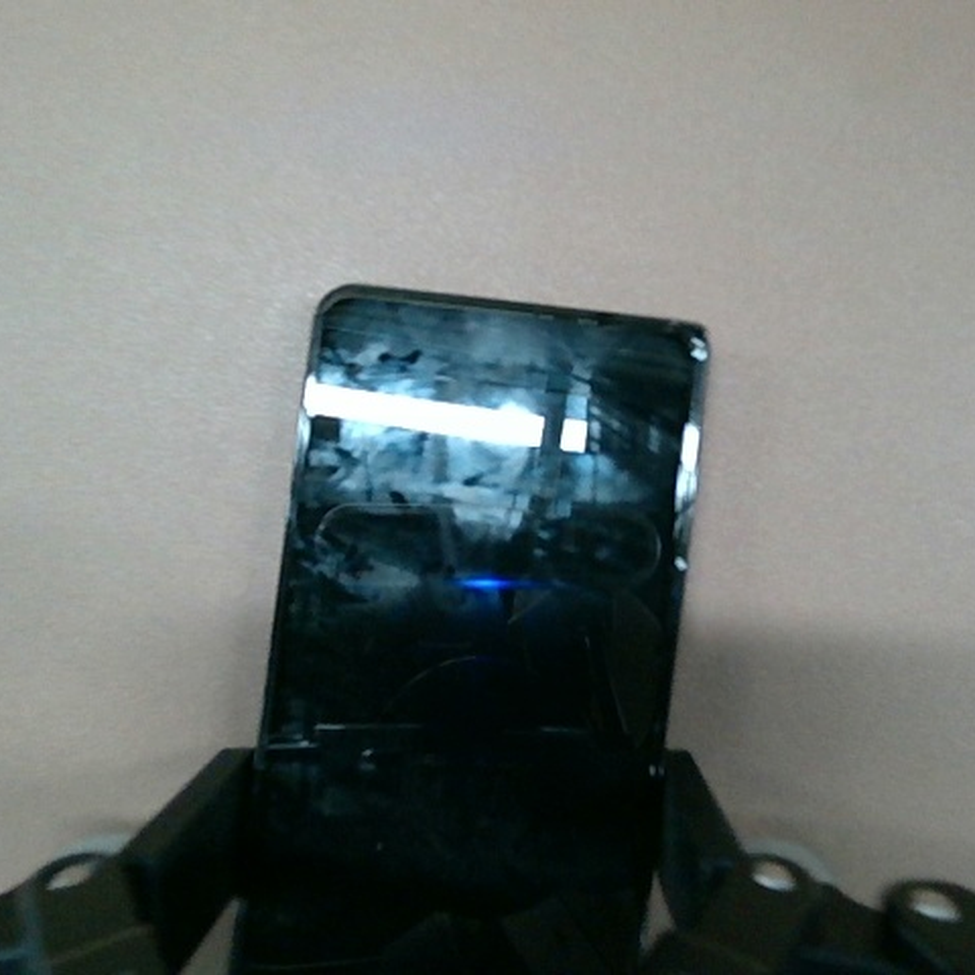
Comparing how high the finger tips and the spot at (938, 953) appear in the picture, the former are higher.
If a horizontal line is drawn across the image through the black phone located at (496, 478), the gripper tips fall below it.
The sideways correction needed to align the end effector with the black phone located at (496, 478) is 0.8cm right.
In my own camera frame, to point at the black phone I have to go up.
